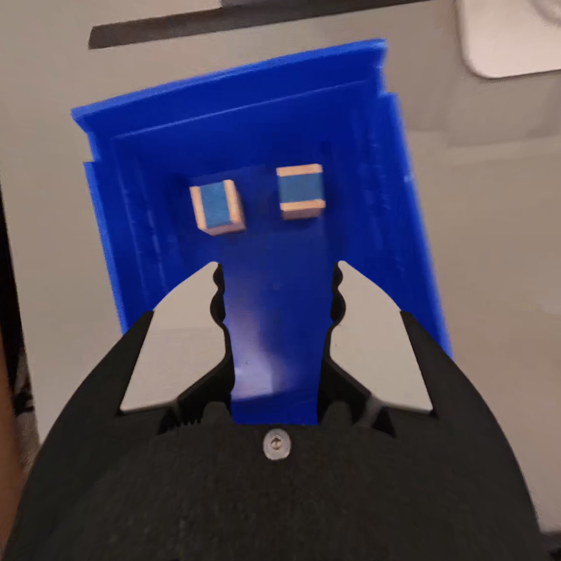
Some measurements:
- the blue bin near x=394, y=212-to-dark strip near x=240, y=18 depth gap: 83 mm
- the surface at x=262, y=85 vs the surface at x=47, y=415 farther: the surface at x=47, y=415
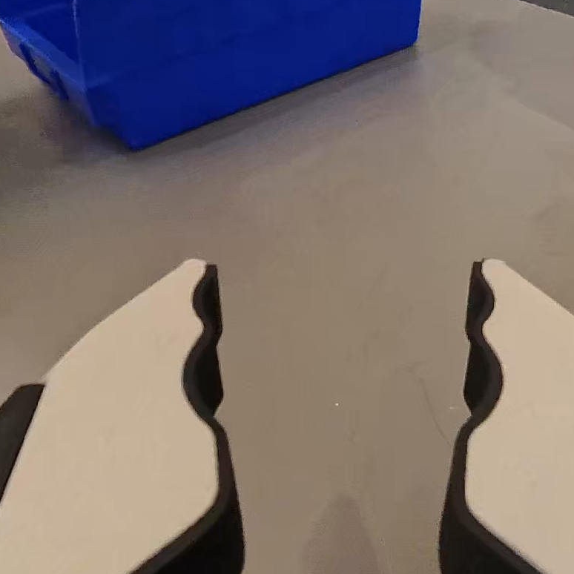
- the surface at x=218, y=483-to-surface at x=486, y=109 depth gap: 335 mm
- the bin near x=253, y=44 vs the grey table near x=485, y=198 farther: the bin
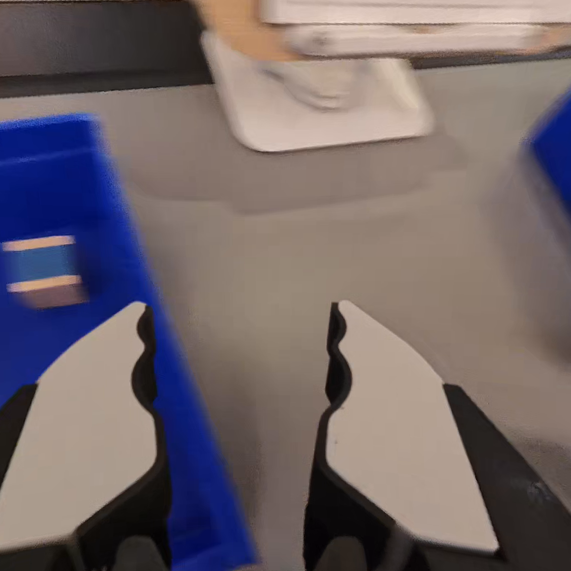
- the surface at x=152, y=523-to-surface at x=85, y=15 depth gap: 357 mm
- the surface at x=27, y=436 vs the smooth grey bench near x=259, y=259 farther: the smooth grey bench near x=259, y=259
